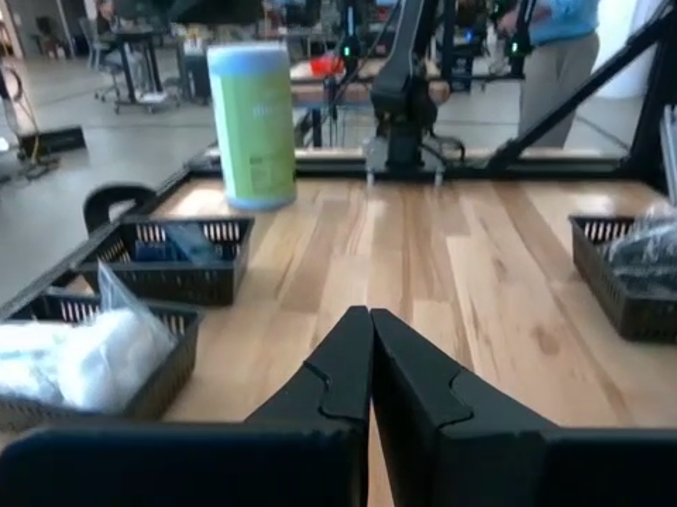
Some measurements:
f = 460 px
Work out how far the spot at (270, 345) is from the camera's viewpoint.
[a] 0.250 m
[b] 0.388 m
b
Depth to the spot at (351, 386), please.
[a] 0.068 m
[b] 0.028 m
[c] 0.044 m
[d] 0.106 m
a
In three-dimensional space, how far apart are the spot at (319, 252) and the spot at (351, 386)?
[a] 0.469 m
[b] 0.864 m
a
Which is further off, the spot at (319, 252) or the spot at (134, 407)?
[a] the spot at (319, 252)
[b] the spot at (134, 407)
a
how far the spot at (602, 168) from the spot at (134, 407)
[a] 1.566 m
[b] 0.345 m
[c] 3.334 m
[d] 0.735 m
d
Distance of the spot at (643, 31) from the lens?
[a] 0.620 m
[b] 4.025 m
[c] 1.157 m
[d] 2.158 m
a
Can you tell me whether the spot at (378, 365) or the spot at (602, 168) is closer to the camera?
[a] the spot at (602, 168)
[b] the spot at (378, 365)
b
